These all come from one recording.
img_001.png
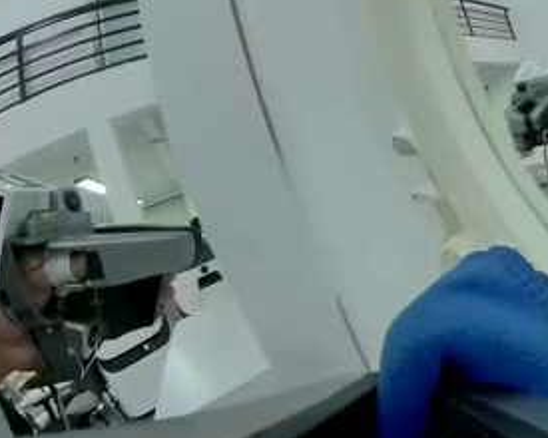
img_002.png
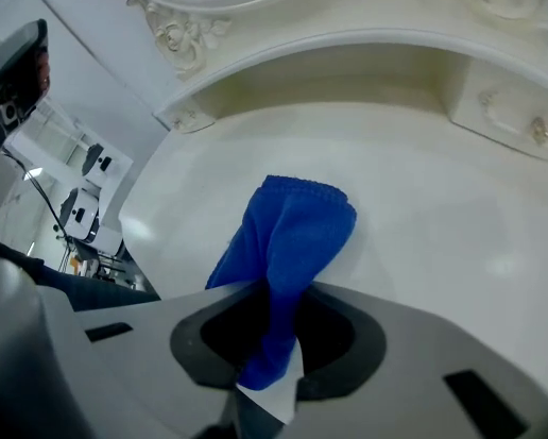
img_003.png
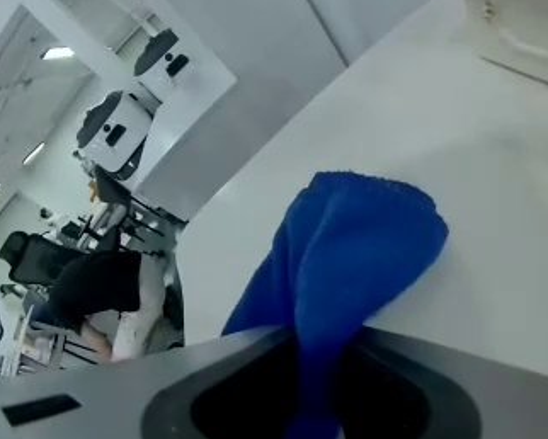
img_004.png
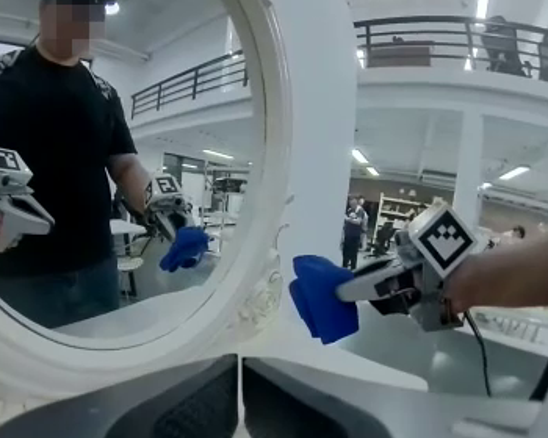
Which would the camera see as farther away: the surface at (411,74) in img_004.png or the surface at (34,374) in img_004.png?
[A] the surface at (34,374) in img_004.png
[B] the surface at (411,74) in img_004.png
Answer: B
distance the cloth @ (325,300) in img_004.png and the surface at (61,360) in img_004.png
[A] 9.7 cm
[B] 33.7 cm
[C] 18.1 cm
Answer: B
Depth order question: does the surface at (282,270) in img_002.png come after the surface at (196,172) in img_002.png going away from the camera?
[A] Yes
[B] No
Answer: B
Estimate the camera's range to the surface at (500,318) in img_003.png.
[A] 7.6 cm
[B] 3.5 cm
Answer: A
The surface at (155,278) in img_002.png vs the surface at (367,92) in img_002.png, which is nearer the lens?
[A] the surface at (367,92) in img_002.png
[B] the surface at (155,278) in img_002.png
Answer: A
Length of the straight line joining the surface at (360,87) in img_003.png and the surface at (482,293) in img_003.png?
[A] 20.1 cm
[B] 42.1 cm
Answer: A
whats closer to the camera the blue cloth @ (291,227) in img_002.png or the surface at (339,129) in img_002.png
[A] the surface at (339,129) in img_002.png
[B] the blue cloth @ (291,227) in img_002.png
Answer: B
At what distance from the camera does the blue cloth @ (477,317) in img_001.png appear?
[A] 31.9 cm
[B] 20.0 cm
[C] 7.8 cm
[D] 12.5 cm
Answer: C
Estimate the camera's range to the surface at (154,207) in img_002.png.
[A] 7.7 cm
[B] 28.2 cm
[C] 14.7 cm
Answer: B
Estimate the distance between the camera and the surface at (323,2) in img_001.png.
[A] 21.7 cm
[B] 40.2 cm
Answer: B
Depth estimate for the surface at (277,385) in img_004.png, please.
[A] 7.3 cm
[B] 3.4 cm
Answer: A
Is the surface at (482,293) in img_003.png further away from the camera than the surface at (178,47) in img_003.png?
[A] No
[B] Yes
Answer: A
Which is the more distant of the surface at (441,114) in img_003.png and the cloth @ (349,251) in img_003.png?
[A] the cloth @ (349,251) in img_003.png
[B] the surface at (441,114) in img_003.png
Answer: B
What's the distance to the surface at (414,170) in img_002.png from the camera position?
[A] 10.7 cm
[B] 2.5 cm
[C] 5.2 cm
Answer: A
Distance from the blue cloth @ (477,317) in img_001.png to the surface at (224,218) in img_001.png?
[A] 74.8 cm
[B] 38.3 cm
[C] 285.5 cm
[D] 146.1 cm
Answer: A
